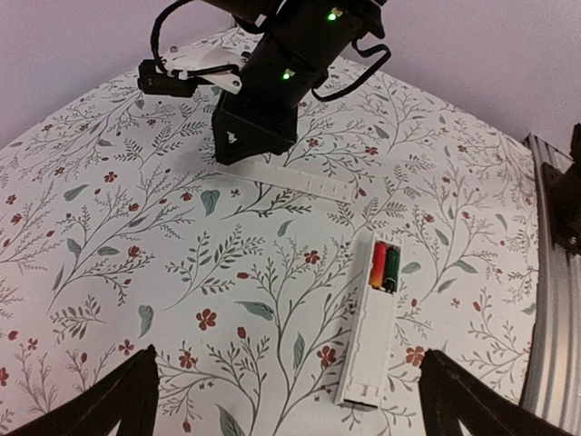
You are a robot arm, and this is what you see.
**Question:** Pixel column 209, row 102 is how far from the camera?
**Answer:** Pixel column 209, row 102 sits about 412 mm away.

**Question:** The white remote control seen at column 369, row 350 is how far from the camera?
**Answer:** The white remote control seen at column 369, row 350 sits about 198 mm away.

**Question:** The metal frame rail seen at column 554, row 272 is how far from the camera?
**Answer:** The metal frame rail seen at column 554, row 272 sits about 279 mm away.

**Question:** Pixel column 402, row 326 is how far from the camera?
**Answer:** Pixel column 402, row 326 sits about 234 mm away.

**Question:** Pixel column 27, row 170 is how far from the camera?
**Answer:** Pixel column 27, row 170 sits about 301 mm away.

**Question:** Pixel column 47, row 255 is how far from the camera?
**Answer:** Pixel column 47, row 255 sits about 236 mm away.

